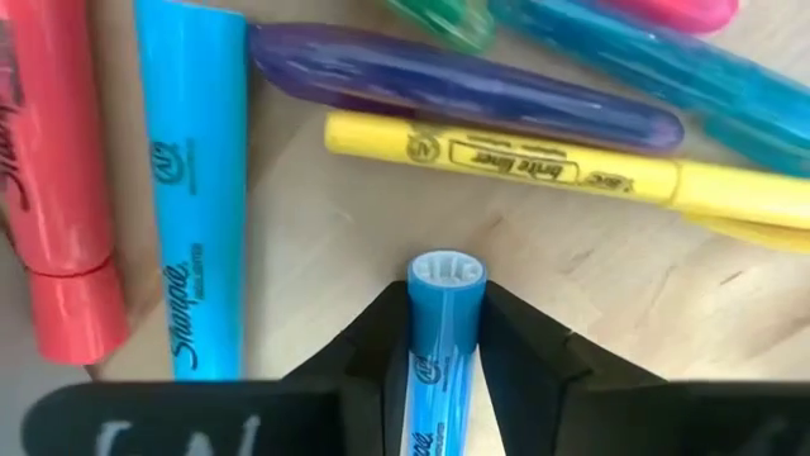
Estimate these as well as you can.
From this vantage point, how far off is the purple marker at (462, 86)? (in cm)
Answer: It's 7.9 cm away.
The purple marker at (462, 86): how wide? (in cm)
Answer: It's about 1.3 cm across.
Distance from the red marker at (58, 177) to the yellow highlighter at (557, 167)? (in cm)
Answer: ~10.0 cm
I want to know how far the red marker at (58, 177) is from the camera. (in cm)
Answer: Around 8.0 cm.
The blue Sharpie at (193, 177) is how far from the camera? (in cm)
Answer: That's 7.9 cm.
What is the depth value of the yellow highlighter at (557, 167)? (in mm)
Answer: The yellow highlighter at (557, 167) sits about 85 mm away.
